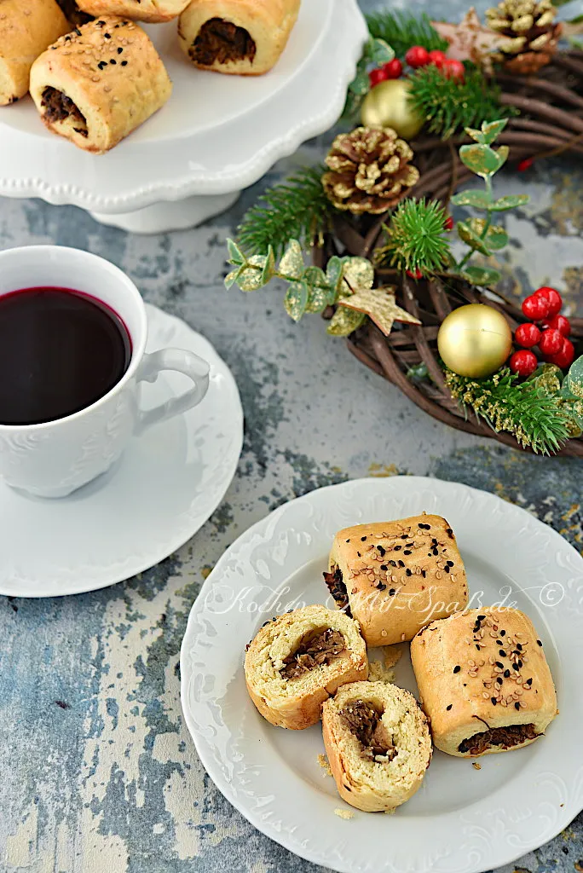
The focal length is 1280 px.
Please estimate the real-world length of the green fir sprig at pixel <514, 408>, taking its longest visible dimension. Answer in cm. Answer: ~7.1 cm.
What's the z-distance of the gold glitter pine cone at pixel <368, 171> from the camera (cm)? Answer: ~71.9 cm.
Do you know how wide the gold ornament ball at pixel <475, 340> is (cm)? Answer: ~3.9 cm.
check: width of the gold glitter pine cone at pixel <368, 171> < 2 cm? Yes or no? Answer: No.
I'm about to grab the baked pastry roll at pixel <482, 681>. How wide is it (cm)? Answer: ~6.1 cm.
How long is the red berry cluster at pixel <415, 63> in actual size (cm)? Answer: ~5.7 cm.
